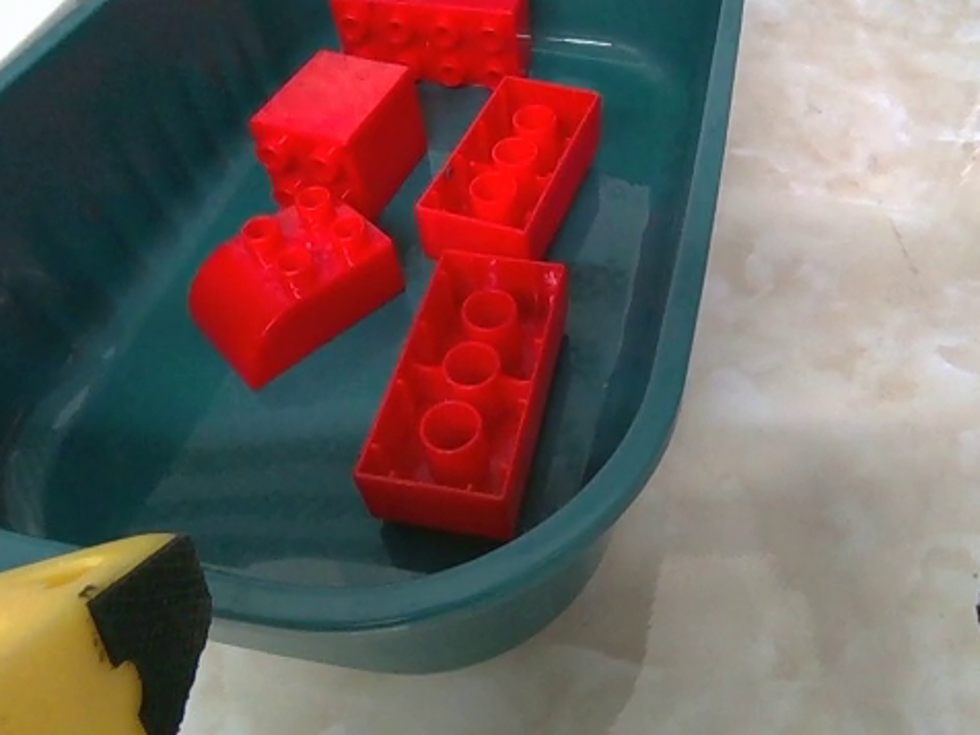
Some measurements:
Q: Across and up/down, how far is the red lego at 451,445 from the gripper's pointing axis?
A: It's 31 mm to the left and 38 mm down in the gripper's frame.
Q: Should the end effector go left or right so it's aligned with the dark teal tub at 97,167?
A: Confirmed: left.
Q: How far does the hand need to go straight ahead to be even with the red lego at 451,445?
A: Around 73 mm to go.
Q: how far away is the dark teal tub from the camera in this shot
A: I'd say 207 mm.
